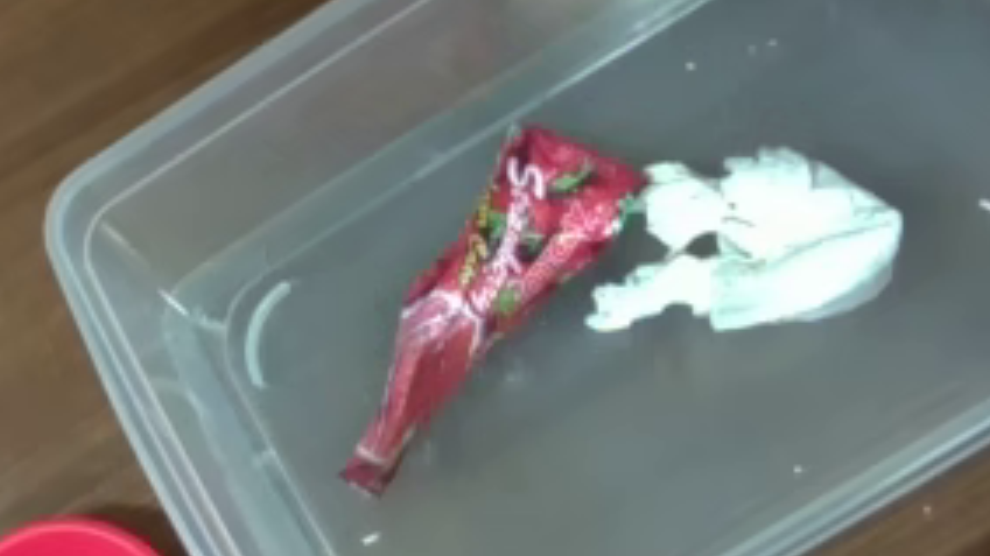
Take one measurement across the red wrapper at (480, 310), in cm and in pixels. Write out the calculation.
Real span ≈ 13.3 cm
Edges: (365, 488), (586, 148)
Span in pixels = sqrt((586 - 365)^2 + (488 - 148)^2) = 406 px
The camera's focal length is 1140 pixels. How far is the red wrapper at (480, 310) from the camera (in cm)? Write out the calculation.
Depth = focal length * real span / span in pixels = 1140 * 13.3 / 406 = 37.3 cm
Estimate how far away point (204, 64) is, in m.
0.43
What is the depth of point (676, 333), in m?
0.38
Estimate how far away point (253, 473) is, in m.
0.39
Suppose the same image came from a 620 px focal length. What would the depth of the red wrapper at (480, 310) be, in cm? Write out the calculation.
Depth = focal length * real span / span in pixels = 620 * 13.3 / 406 = 20.3 cm
